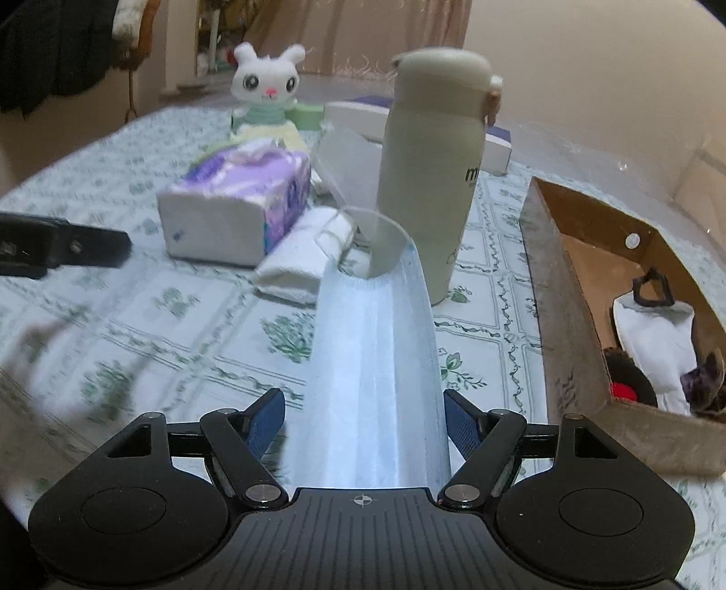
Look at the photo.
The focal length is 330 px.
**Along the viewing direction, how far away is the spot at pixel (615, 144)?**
1.032 meters

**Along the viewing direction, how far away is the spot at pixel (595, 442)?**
0.068 meters

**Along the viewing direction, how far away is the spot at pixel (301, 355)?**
0.206 meters

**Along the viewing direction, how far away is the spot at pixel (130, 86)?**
1.062 meters

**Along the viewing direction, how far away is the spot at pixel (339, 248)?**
0.266 meters

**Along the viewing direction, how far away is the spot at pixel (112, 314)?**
0.205 meters

